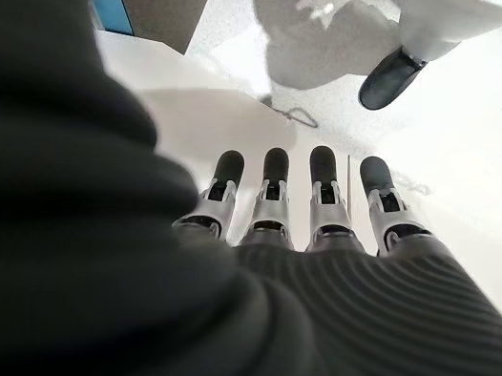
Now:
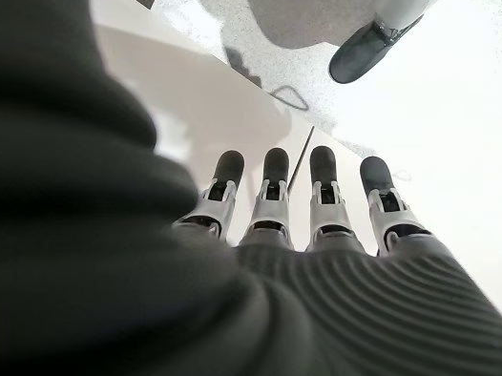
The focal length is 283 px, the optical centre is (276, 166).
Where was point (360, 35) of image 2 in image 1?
[387, 63]
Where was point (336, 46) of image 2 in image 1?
[364, 75]
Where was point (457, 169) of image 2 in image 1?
[499, 188]
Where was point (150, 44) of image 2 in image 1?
[193, 95]
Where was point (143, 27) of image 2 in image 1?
[184, 77]
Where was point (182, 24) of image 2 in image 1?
[215, 66]
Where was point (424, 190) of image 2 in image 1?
[465, 211]
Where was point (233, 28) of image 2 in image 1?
[261, 66]
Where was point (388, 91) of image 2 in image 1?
[420, 114]
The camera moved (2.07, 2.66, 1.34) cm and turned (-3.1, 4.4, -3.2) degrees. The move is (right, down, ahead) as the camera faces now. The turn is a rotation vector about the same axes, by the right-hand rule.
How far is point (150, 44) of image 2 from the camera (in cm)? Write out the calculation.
In image 1: (193, 95)
Lens distortion: small
With the camera's turn undone = (193, 95) rotated by (3.1, -4.4, 3.2) degrees = (172, 71)
Disparity in y = 71 - 44 = 27 px
Pixels from centre = 71 - 166 = -95 px
Depth = (focal length × move down - pixels from centre × move ahead) / disparity = (283 × 2.66 - (-95) × 1.34) / 27 = (752.78 - (-127.3)) / 27 = 880.08 / 27 = 32.6 cm
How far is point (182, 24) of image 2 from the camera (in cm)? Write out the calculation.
In image 1: (215, 66)
Lens distortion: small
With the camera's turn undone = (215, 66) rotated by (3.1, -4.4, 3.2) degrees = (197, 42)
Disparity in y = 42 - 24 = 18 px
Pixels from centre = 42 - 166 = -124 px
Depth = (focal length × move down - pixels from centre × move ahead) / disparity = (283 × 2.66 - (-124) × 1.34) / 18 = (752.78 - (-166.16)) / 18 = 918.94 / 18 = 51.1 cm
